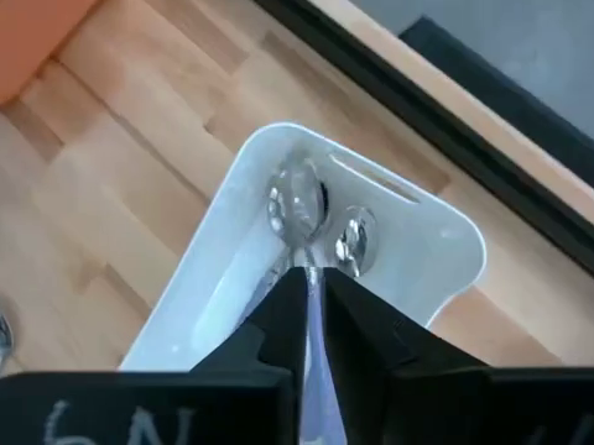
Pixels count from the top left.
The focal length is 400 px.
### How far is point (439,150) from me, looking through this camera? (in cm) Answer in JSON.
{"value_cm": 27.0}

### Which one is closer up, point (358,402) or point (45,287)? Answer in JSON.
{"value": "point (358,402)"}

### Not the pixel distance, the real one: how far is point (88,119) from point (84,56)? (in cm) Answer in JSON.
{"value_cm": 5.2}

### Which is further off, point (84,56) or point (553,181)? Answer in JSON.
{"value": "point (84,56)"}

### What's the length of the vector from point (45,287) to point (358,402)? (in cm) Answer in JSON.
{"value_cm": 32.7}

